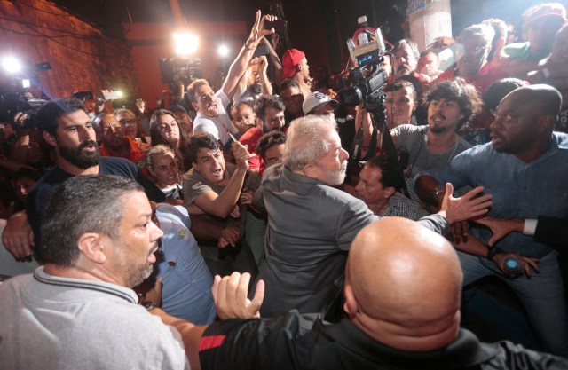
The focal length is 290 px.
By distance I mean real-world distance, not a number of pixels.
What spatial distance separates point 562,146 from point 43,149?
6102mm

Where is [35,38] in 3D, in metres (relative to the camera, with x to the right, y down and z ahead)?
(-8.51, -5.01, 10.07)

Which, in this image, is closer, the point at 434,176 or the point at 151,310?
the point at 151,310

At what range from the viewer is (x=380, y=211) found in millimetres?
2834

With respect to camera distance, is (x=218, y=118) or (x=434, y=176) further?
(x=218, y=118)

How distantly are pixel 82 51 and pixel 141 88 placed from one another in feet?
16.4

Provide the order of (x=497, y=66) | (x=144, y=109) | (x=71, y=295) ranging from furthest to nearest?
(x=144, y=109) > (x=497, y=66) > (x=71, y=295)

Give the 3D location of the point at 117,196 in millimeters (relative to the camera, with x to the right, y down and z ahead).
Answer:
(-774, 54, 1370)

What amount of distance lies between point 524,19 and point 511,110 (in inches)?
162

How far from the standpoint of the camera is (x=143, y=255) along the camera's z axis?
138 cm

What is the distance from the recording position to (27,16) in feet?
32.0

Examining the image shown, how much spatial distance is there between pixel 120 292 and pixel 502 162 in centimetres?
263

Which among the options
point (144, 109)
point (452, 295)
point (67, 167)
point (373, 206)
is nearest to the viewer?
point (452, 295)

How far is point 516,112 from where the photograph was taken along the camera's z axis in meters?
2.04

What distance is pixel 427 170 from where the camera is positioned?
2.74 m

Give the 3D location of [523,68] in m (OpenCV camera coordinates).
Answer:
(2.72, -1.32, 3.35)

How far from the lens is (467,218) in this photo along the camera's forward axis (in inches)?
81.2

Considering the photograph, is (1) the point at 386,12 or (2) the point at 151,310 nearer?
(2) the point at 151,310

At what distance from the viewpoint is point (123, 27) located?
17.4 m

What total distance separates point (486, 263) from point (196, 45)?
1581 centimetres

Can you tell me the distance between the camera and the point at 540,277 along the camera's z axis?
2207 millimetres

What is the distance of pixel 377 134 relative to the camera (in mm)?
3293

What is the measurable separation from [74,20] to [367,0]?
12.3 metres
